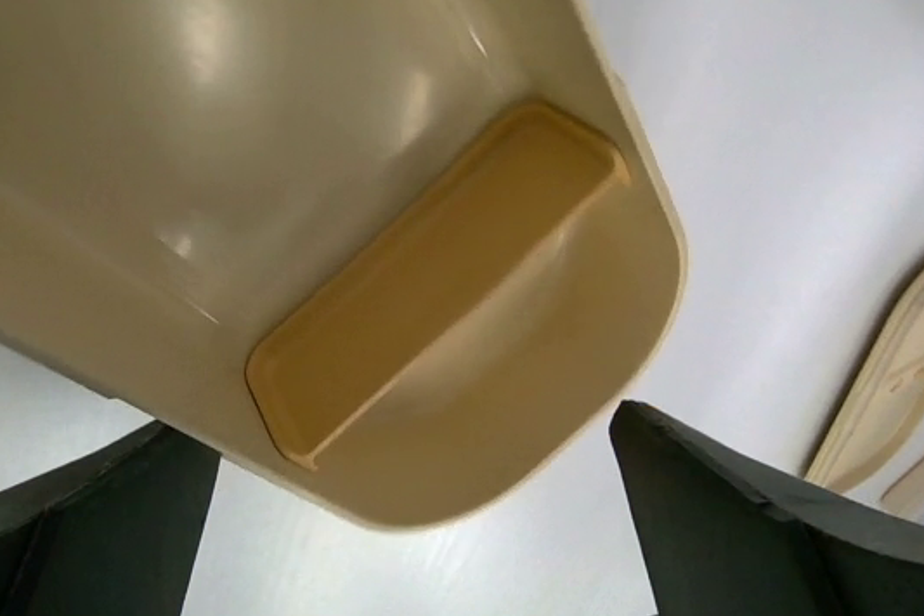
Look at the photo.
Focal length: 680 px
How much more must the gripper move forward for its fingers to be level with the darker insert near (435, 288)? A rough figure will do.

~1 in

